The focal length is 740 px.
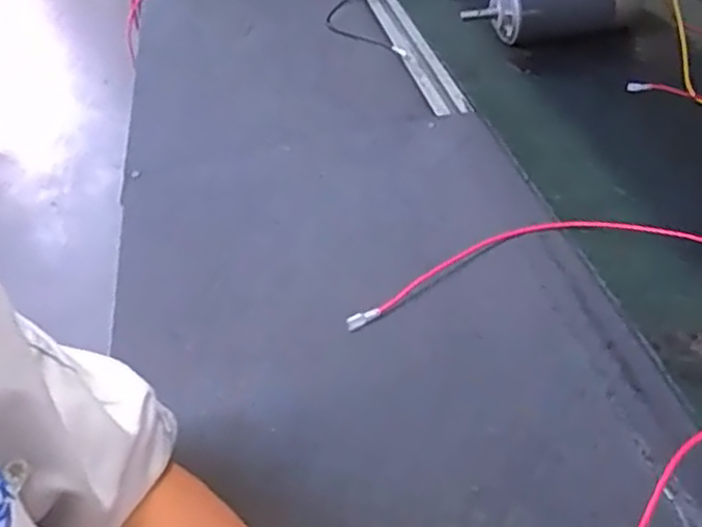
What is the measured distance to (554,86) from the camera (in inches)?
32.64

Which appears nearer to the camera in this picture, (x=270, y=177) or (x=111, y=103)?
(x=270, y=177)

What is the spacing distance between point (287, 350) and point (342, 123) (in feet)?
1.010

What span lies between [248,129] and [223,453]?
402mm

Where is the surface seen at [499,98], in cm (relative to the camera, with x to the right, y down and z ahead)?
(16.9, -18.9, 82.1)

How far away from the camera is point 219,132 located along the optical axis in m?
0.786

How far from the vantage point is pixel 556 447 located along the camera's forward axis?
445mm

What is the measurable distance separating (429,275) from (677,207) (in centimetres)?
29.1

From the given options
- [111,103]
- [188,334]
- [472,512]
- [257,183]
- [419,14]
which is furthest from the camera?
[111,103]

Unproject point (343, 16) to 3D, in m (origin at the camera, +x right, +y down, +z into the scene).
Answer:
(-0.011, -0.341, 1.005)

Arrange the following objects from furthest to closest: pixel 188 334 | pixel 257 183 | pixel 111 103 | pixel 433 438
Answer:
pixel 111 103 → pixel 257 183 → pixel 188 334 → pixel 433 438

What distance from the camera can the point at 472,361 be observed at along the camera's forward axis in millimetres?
509

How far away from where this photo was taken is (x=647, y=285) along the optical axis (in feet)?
1.791

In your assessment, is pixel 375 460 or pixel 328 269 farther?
pixel 328 269

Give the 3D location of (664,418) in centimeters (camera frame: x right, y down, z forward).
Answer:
(19.1, 9.5, 44.6)

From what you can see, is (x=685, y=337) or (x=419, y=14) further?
(x=419, y=14)

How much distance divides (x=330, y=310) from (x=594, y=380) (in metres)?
0.189

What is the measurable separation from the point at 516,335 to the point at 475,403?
0.064 m

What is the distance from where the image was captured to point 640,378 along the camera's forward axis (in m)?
0.475

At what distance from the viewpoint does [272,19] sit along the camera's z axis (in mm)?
1052

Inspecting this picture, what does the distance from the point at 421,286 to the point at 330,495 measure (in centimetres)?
17.6

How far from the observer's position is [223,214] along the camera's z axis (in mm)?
673

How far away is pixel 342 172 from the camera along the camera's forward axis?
27.20 inches
